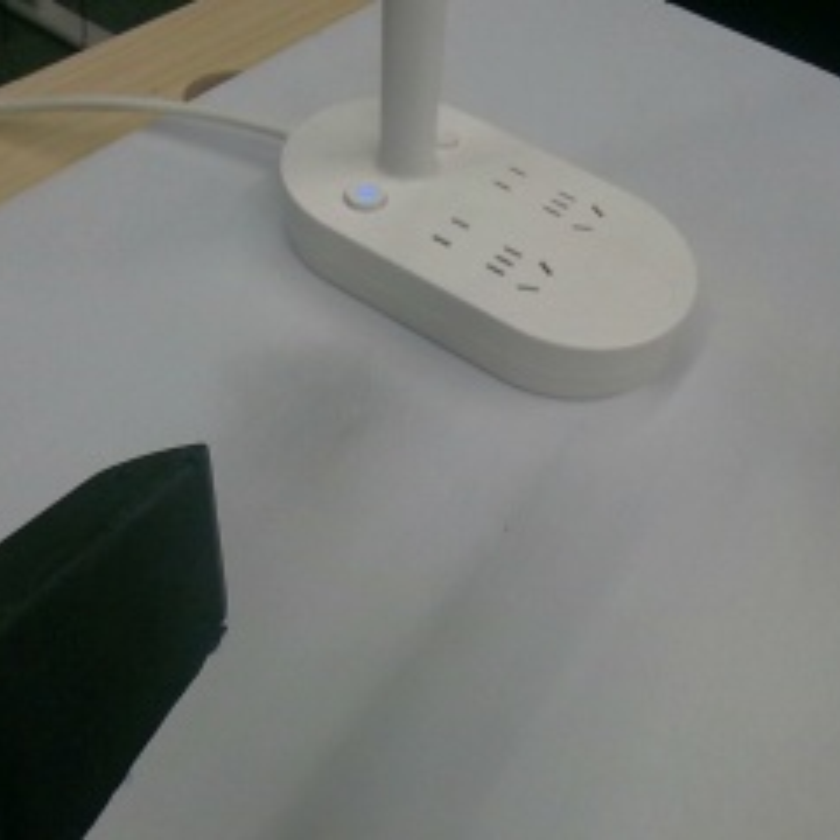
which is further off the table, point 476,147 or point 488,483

Point 476,147.

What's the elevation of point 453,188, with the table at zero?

30mm.

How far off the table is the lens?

227mm.

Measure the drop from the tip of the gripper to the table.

133mm.

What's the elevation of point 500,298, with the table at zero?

31mm.

